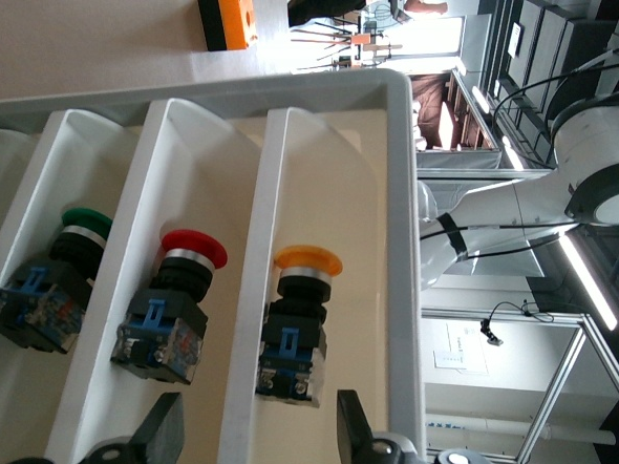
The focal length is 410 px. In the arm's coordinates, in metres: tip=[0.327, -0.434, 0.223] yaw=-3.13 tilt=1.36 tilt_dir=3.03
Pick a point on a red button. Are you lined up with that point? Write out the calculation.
Red button: pixel (184, 304)
Spot straight below the gripper: (108, 393)
Offset right in the picture ≈ 0.032 m
Offset up in the picture ≈ 0.032 m
Picture right, in the arm's axes = (cos(yaw), sin(yaw)) = (cos(-3.13), sin(-3.13)) = (-1.000, -0.012)
Picture up, in the arm's axes = (-sin(yaw), cos(yaw)) = (0.012, -1.000)
Move = offset right × picture right + offset up × picture up = 0.032 × (-1.000, -0.012) + 0.032 × (0.012, -1.000) = (-0.032, -0.032) m
Target = tip + move = (0.327, -0.434) + (-0.032, -0.032) = (0.295, -0.466) m
Distance to move = √((-0.032)² + (-0.032)²) = 0.045 m
Lined up (within 0.02 m)? 0.045 ≥ 0.02, so no
